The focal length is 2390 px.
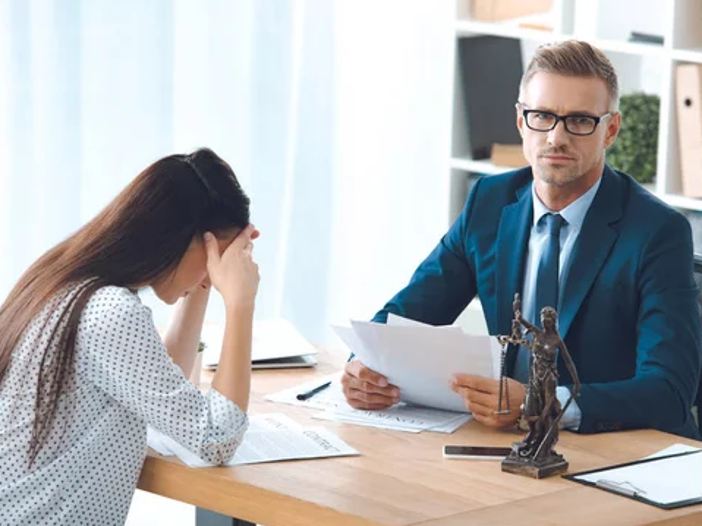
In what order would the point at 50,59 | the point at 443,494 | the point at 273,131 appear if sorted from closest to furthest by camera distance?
the point at 443,494, the point at 50,59, the point at 273,131

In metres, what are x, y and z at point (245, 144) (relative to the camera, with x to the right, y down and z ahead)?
(-0.31, -0.35, 6.98)

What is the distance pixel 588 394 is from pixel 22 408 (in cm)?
88

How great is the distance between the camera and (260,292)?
23.6 feet

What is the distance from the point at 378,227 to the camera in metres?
7.53

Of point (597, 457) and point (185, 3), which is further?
point (185, 3)

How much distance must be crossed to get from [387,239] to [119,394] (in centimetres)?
423

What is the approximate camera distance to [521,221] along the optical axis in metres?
4.22

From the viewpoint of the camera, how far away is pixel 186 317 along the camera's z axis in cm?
387

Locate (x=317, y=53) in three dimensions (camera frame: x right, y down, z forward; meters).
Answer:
(-0.10, -0.63, 7.23)

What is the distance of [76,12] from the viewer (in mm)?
6095

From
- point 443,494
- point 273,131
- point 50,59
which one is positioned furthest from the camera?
point 273,131

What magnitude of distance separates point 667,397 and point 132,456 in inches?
34.9

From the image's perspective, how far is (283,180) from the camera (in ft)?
23.7

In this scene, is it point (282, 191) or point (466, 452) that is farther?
point (282, 191)

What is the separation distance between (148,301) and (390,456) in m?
3.16

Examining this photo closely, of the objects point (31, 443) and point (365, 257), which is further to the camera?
point (365, 257)

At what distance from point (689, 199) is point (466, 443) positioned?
251 centimetres

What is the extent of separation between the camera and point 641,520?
3031 mm

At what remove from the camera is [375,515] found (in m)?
3.03

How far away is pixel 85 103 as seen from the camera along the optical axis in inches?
244

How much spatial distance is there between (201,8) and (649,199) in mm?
2785

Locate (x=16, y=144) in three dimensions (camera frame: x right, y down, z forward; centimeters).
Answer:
(-84, -30, 600)
